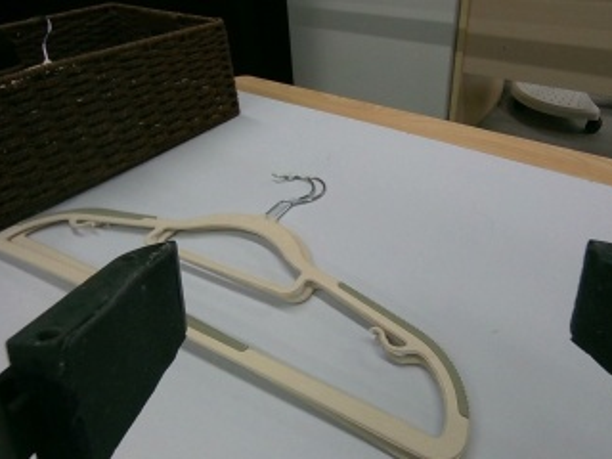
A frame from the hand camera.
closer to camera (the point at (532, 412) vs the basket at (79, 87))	the point at (532, 412)
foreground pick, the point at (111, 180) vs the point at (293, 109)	the point at (111, 180)
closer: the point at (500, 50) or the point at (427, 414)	the point at (427, 414)
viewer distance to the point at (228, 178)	0.449 m
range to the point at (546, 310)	0.271 m
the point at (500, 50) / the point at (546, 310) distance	1.323 m
